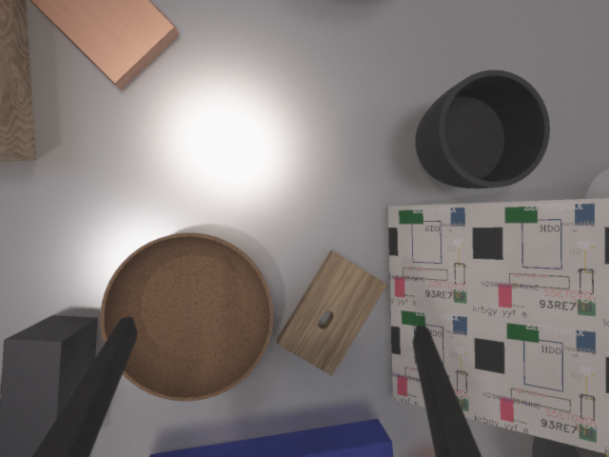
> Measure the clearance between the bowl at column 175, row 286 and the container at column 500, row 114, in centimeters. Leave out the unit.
11
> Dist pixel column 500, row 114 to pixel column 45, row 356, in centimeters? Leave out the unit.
27
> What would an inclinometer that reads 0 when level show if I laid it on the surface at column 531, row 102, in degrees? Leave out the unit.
89
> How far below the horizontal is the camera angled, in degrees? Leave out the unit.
83
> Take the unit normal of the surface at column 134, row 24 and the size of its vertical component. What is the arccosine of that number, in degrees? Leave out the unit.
0
